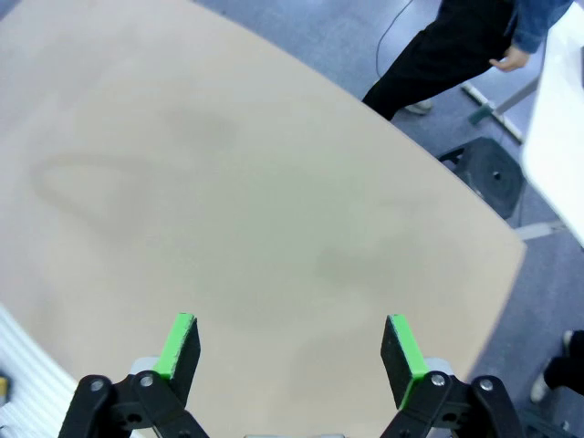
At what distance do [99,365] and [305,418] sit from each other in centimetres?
29.4

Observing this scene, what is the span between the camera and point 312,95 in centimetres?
47.5

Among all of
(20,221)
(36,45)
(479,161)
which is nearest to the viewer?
(20,221)

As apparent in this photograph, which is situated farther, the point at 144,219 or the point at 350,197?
the point at 350,197

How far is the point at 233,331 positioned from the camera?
1.335 ft

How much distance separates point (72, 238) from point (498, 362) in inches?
71.50

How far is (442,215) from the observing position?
0.474 metres

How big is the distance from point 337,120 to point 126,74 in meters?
0.344

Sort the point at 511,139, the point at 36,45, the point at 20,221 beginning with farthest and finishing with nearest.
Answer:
the point at 511,139 > the point at 36,45 > the point at 20,221

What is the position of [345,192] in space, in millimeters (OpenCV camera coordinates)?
(73, -48, 457)

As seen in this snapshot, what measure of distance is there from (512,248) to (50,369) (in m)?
0.881

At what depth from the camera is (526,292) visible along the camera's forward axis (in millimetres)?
1447

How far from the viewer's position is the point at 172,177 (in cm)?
42.6

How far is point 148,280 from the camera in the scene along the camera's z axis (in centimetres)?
40.1

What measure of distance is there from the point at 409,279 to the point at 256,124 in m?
0.311

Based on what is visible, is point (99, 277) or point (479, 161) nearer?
point (99, 277)

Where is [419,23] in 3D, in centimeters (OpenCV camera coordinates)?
(77.8, -125.3, 166.5)

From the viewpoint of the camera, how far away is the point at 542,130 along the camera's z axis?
55.5 centimetres

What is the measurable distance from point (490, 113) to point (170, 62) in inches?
65.60

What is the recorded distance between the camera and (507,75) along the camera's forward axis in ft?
5.557

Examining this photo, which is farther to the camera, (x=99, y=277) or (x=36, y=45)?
(x=36, y=45)

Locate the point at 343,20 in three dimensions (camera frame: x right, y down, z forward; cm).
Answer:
(27.9, -114.3, 157.4)

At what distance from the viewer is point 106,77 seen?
1.432 feet
